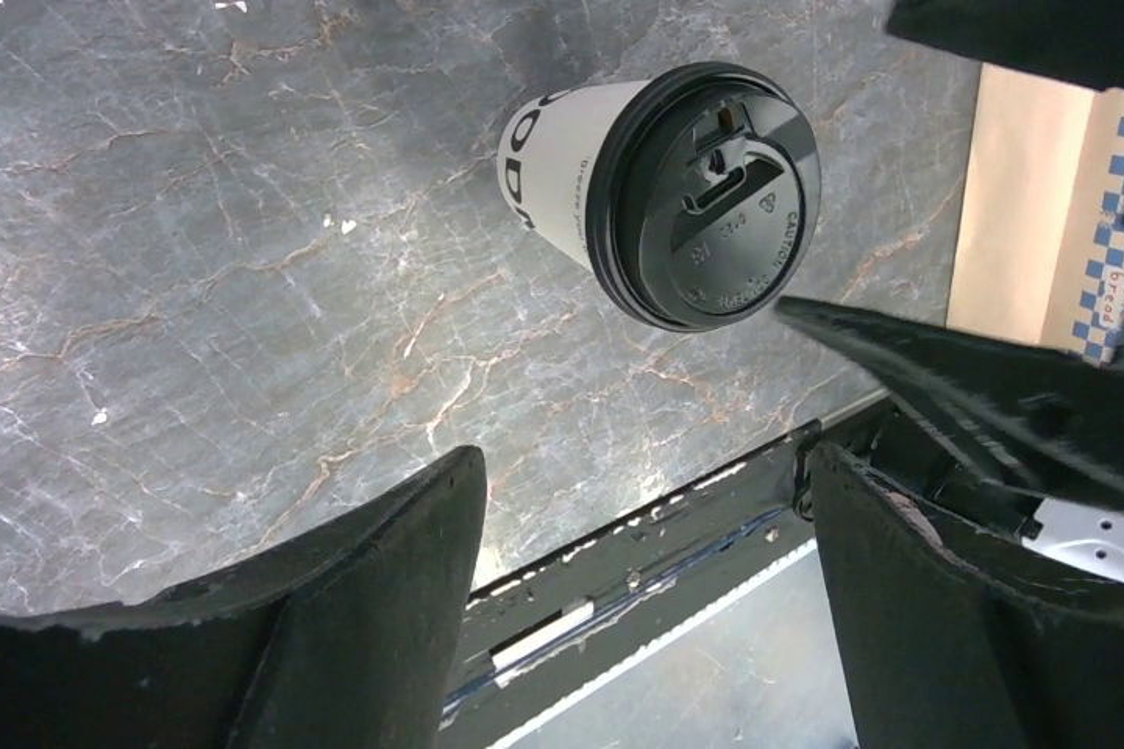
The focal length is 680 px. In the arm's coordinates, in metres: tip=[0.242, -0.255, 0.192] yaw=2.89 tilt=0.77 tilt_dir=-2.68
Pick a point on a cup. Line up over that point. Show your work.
Cup: pixel (659, 170)
Going straight down, the gripper lands at: (392, 281)
Offset right in the image ≈ 0.048 m
Offset up in the image ≈ 0.053 m
Image right, in the arm's axes = (cos(yaw), sin(yaw)) = (cos(2.89), sin(2.89)) = (-0.969, 0.249)
Image up, in the arm's axes = (-sin(yaw), cos(yaw)) = (-0.249, -0.969)
Move = offset right × image right + offset up × image up = 0.048 × (-0.969, 0.249) + 0.053 × (-0.249, -0.969) = (-0.060, -0.039) m
Goal = tip + move = (0.242, -0.255) + (-0.060, -0.039) = (0.182, -0.294) m
Distance to move = √((-0.060)² + (-0.039)²) = 0.072 m
Already lined up (within 0.02 m)? 0.072 ≥ 0.02, so no
